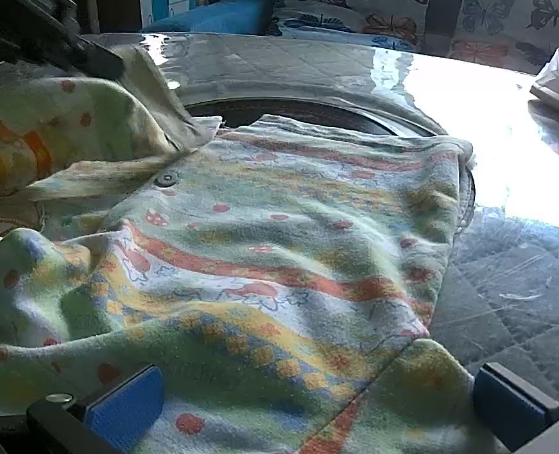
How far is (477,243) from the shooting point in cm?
21.9

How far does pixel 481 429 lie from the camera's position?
0.418 feet

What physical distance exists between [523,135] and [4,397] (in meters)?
0.37

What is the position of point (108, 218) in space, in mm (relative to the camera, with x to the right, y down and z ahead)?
(-91, -5, 241)

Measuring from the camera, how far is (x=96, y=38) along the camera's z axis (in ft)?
2.37

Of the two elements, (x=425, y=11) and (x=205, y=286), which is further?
(x=425, y=11)

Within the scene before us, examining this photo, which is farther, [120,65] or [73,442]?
[120,65]

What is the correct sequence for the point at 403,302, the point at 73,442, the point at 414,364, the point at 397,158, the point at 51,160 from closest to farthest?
1. the point at 73,442
2. the point at 414,364
3. the point at 403,302
4. the point at 51,160
5. the point at 397,158

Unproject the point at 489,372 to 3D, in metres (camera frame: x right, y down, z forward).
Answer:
(0.060, 0.041, 0.123)

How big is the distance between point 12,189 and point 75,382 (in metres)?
0.17

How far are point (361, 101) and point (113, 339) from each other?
11.99 inches

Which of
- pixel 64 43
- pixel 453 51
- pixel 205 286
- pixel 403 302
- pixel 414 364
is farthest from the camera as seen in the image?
pixel 453 51

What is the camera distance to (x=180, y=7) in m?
3.40

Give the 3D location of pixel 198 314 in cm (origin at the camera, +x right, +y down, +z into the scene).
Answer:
(-2.9, 3.0, 16.4)

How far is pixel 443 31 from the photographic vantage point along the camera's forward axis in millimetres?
1665

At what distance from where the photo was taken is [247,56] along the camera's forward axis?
524 mm

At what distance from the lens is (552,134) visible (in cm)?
33.6

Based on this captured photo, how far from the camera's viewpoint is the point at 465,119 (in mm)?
358

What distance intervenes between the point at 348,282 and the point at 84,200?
162mm

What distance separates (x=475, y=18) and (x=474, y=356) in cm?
171.4

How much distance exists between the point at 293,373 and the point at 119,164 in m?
0.19

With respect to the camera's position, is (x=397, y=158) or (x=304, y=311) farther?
(x=397, y=158)

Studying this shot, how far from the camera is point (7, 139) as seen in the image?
241 mm
